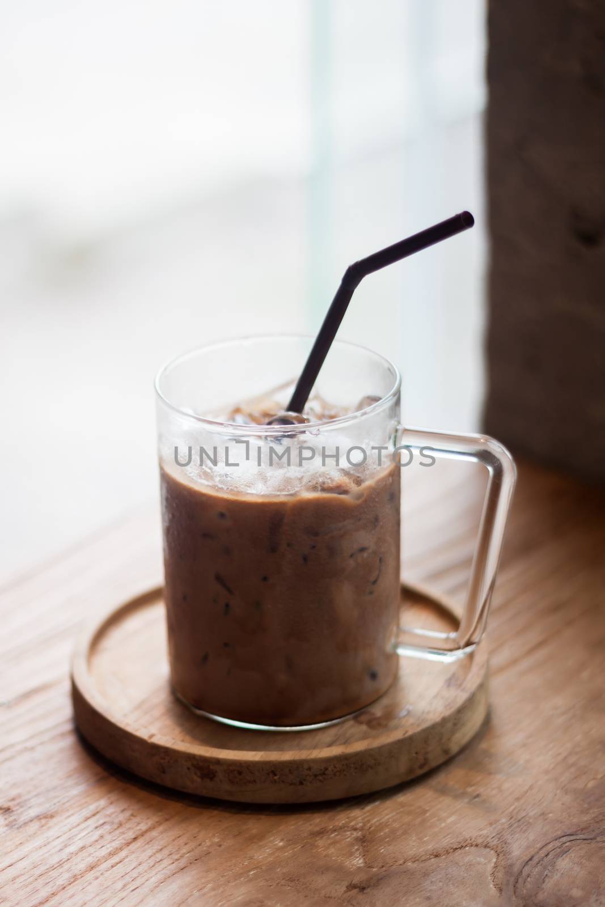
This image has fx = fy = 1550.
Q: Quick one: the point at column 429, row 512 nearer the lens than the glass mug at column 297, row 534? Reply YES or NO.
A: NO
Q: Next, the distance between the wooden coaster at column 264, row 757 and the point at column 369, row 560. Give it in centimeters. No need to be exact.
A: Approximately 7 cm
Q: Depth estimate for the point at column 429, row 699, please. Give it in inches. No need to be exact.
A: Approximately 22 in
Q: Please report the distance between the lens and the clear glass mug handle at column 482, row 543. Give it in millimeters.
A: Approximately 541 mm
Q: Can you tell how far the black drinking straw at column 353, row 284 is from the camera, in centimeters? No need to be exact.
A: Approximately 50 cm
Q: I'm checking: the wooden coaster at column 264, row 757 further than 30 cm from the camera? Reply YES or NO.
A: YES
